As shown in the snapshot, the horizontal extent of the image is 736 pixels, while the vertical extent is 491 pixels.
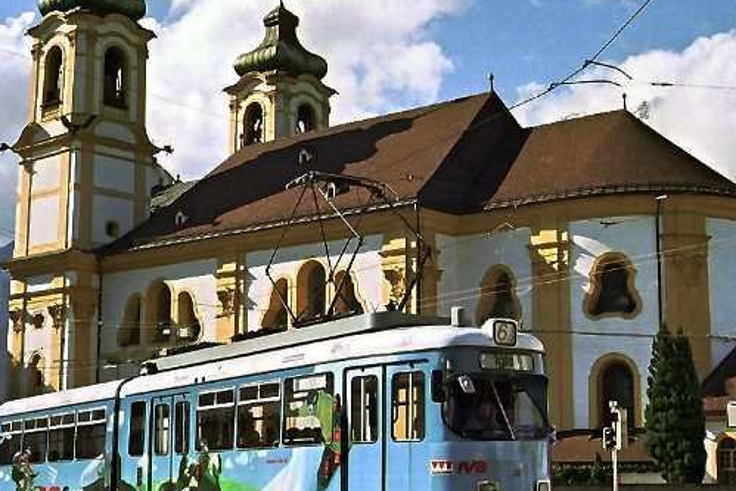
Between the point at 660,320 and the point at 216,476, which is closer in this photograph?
the point at 216,476

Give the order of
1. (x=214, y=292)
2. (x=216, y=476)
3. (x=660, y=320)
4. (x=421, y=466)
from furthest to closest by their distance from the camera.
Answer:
(x=214, y=292) > (x=660, y=320) > (x=216, y=476) > (x=421, y=466)

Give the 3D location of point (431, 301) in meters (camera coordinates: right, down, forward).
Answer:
(2.14, 1.89, 42.44)

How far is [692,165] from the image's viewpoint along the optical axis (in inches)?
1683

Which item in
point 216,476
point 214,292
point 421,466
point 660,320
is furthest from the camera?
point 214,292

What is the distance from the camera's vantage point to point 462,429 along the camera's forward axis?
15.1 metres

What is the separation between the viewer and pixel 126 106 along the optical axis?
55532 millimetres

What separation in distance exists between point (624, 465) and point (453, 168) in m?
12.8

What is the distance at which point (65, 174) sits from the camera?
2120 inches

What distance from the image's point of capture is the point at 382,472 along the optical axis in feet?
51.1

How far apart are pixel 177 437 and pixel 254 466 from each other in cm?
248

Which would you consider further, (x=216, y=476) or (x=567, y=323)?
(x=567, y=323)

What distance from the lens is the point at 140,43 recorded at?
5600cm

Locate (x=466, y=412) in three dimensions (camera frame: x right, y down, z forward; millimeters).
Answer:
(1194, 2012, 15229)

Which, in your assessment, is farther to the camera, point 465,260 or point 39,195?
point 39,195

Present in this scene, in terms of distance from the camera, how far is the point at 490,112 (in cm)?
4753

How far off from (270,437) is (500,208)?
85.6 ft

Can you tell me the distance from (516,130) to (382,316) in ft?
105

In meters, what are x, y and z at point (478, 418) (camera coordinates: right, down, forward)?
(1.34, 2.09, 15.25)

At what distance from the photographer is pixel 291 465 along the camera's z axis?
17155mm

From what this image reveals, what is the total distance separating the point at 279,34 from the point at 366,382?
52043mm

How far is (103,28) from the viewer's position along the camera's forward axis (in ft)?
179

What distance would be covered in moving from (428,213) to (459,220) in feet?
5.46
